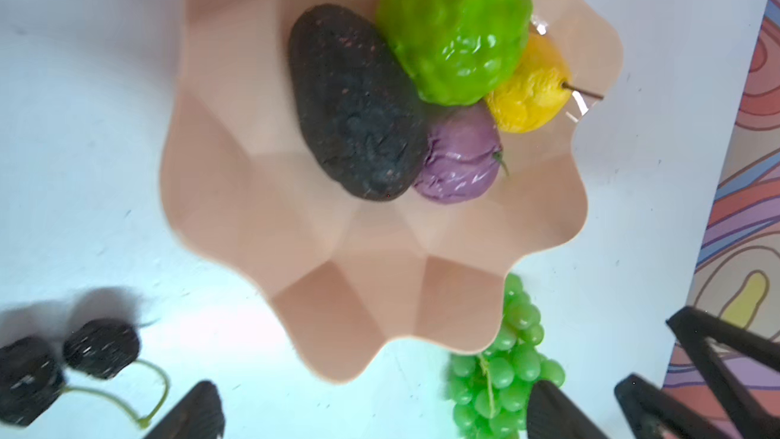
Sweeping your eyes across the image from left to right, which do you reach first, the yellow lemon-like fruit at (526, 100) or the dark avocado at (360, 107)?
the dark avocado
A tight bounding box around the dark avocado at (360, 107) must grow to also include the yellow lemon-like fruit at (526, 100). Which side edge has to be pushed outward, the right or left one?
right
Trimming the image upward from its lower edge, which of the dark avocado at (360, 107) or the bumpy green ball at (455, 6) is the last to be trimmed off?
the bumpy green ball
